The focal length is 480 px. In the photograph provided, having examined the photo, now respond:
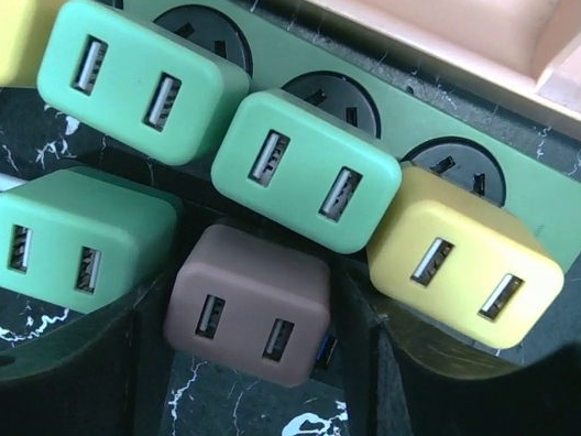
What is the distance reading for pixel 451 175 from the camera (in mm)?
148

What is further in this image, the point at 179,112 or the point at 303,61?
the point at 303,61

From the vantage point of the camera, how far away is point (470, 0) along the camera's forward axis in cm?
14.1

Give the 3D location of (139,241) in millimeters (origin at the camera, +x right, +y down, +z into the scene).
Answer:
(-38, 6, 118)

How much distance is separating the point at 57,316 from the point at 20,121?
3.31 inches

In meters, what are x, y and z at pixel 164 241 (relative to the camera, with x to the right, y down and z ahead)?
(-0.036, 0.007, 0.134)

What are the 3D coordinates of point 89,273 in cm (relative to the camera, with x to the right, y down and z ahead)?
(-5.1, 1.4, 11.9)

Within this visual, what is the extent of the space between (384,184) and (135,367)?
0.067m

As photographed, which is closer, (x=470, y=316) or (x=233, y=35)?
(x=470, y=316)

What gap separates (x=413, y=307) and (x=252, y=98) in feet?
0.200

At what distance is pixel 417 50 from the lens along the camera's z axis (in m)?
0.133

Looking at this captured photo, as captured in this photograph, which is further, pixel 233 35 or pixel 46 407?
pixel 233 35

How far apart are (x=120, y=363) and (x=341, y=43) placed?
13.1 cm

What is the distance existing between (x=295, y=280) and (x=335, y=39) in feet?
0.313

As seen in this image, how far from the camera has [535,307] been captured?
0.108m

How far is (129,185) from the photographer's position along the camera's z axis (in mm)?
146

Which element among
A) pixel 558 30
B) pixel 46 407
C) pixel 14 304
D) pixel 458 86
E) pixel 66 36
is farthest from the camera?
pixel 14 304

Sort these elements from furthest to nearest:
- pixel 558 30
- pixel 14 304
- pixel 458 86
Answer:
1. pixel 14 304
2. pixel 458 86
3. pixel 558 30

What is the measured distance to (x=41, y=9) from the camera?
10.5cm

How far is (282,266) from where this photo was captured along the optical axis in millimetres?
125

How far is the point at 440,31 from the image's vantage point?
0.144 metres

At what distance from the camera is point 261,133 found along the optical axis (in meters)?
0.105

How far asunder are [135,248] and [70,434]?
5.3 centimetres
